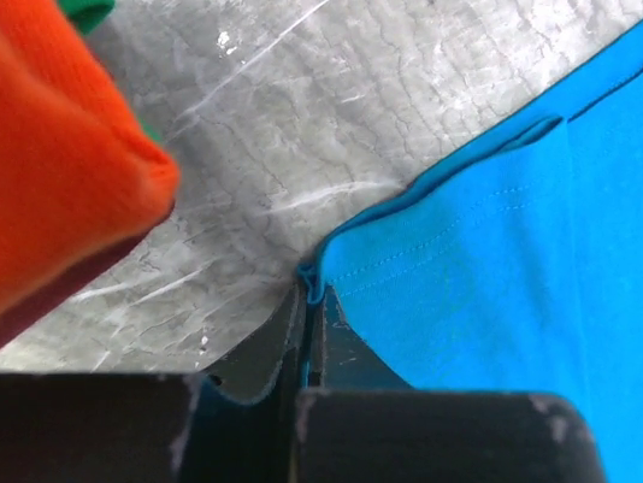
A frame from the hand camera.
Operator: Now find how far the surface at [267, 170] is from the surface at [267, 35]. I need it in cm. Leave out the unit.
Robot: 3.6
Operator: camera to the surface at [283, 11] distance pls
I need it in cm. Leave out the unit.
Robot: 12.1
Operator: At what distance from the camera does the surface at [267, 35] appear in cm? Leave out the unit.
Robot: 12.2
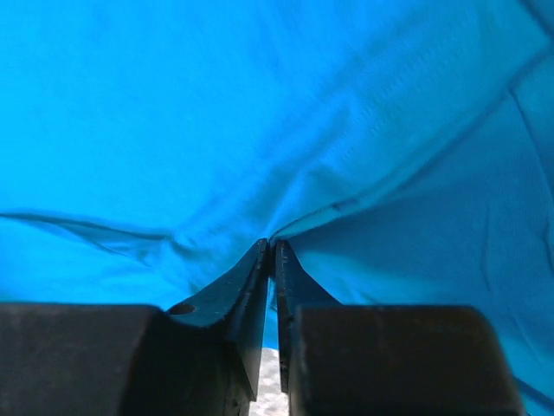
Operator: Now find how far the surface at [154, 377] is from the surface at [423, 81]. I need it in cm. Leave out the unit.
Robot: 11.9
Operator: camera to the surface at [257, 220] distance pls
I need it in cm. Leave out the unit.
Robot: 17.0
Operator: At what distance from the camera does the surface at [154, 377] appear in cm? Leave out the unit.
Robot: 4.3
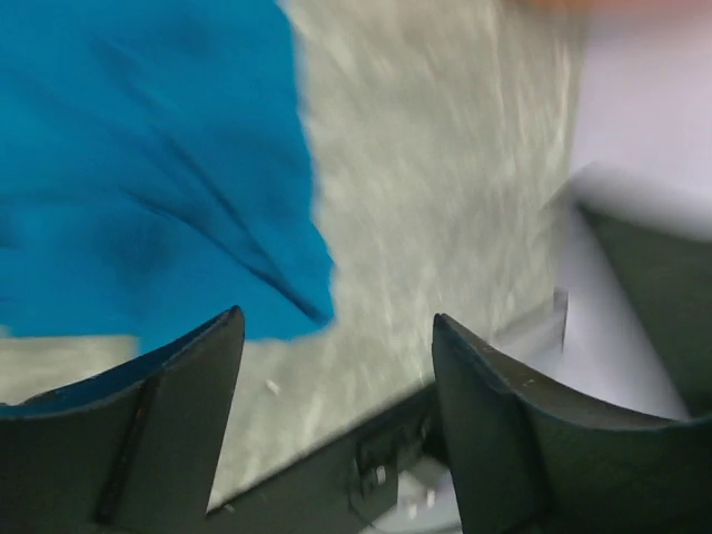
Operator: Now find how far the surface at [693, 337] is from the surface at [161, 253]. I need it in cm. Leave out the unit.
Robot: 22.3
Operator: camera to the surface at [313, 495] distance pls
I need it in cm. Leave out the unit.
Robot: 36.4
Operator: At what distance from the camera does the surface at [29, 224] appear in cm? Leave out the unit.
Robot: 18.6
